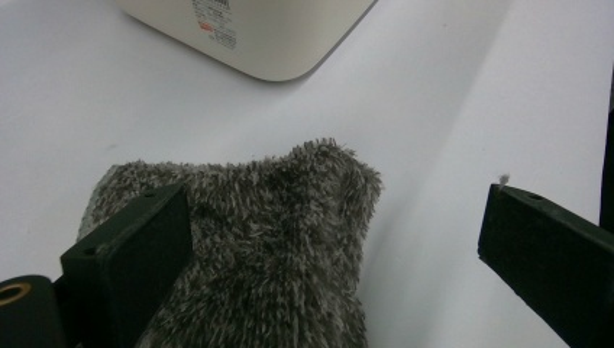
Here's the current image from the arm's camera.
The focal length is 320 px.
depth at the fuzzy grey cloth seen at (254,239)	124 millimeters
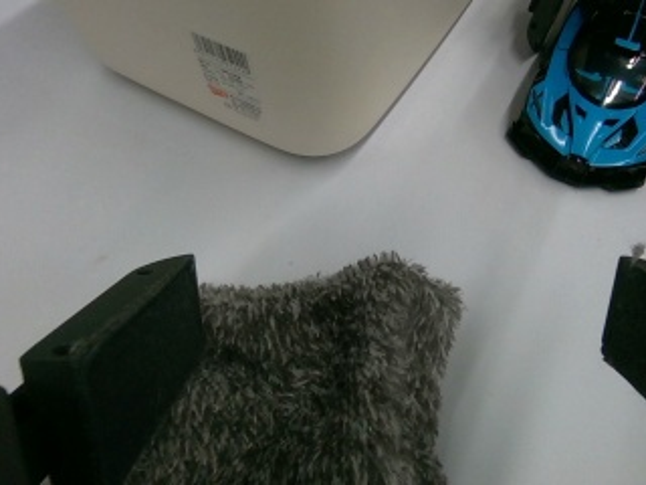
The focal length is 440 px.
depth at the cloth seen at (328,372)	132 millimeters
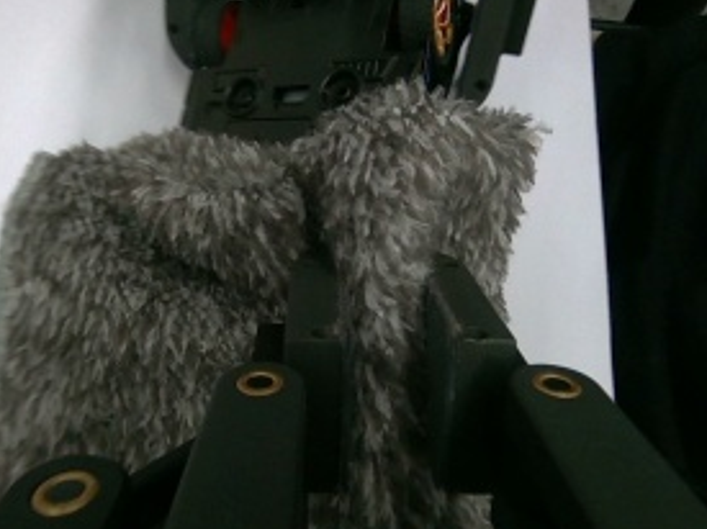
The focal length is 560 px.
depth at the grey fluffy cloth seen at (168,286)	105 millimeters
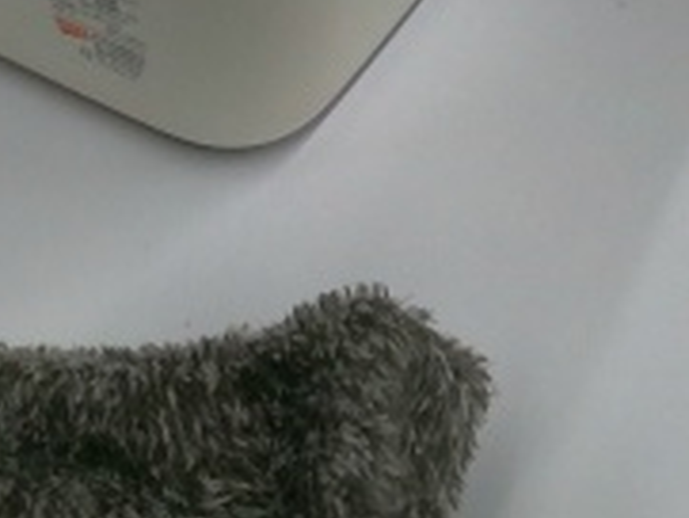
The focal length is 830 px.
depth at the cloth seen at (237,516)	141 millimeters
